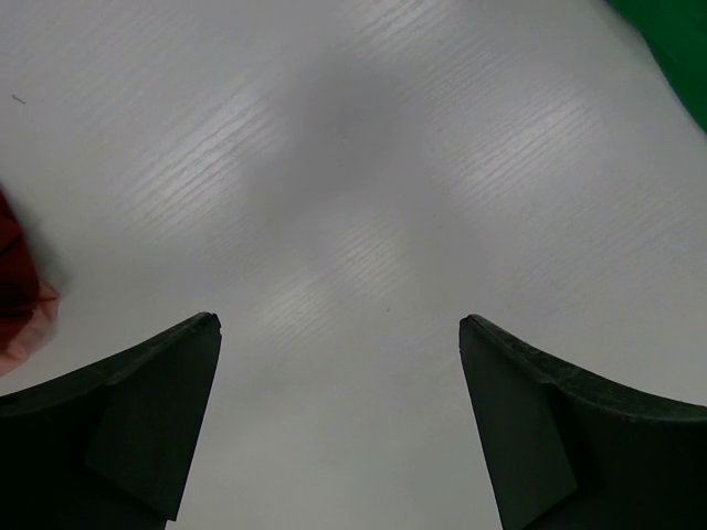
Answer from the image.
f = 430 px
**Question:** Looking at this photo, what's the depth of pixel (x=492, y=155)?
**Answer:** 25.3 cm

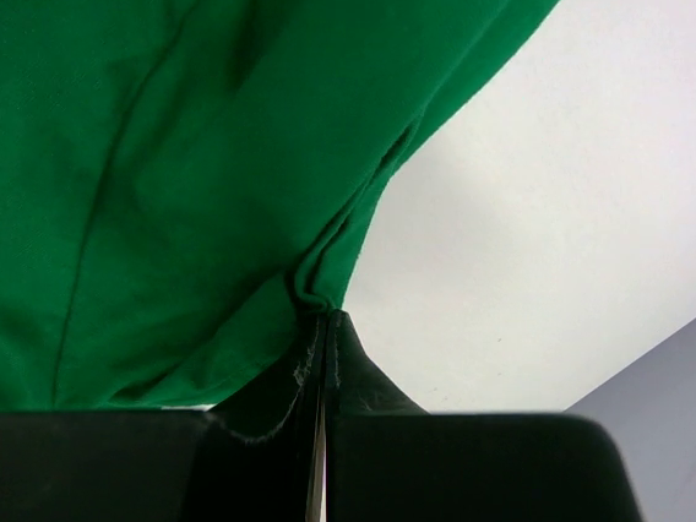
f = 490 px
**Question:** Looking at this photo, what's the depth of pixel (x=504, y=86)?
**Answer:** 16.8 cm

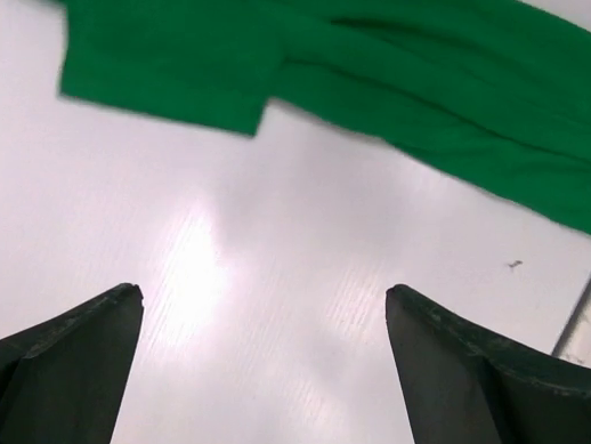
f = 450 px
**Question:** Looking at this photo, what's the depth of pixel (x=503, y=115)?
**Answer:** 37.9 cm

